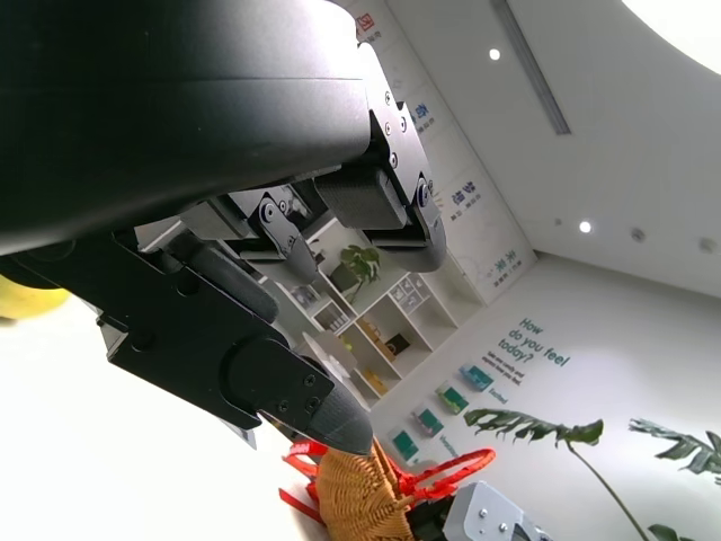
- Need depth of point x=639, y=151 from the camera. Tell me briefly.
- About 2.60 metres from the camera.
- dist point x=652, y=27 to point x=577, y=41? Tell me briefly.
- About 0.45 metres, straight-line.
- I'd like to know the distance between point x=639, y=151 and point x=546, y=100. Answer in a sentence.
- I get 0.66 metres.
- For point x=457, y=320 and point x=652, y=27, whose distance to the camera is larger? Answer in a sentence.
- Point x=457, y=320 is the more distant one.
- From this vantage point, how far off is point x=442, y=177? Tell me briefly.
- 4.00 metres, roughly.
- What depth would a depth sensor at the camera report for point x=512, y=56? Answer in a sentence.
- It's 2.90 metres away.
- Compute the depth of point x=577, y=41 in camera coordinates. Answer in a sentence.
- Point x=577, y=41 sits about 2.43 metres away.
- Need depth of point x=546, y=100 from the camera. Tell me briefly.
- About 2.89 metres.
